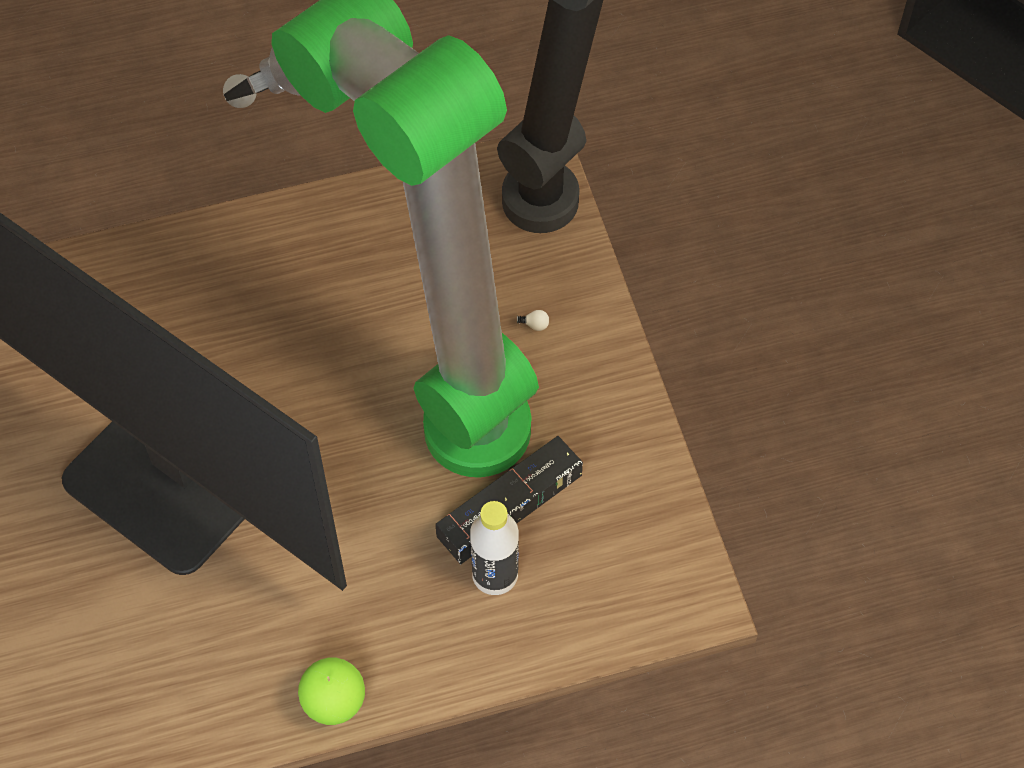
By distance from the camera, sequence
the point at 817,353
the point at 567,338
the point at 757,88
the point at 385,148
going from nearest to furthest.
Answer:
the point at 385,148, the point at 567,338, the point at 817,353, the point at 757,88

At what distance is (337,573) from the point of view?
203.6 cm

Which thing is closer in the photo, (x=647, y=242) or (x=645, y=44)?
(x=647, y=242)

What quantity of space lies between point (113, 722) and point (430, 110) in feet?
2.753

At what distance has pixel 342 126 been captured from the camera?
3430 millimetres

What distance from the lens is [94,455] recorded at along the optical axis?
7.405 ft

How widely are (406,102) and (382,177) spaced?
0.754 m

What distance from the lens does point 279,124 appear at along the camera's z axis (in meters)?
3.432

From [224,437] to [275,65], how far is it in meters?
0.415

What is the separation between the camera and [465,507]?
7.185 feet

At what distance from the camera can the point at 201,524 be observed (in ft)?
7.254

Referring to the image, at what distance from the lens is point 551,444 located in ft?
7.323

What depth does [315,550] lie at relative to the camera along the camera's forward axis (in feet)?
6.640

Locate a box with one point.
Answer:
(514, 493)

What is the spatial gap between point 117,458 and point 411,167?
0.699 meters

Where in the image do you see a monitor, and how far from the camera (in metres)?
[166,417], 2.018 metres

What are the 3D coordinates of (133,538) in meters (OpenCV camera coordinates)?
(-0.458, 0.187, 2.202)

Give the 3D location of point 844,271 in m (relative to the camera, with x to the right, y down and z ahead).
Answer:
(0.598, -0.202, 3.271)

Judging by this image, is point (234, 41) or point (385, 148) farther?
point (234, 41)
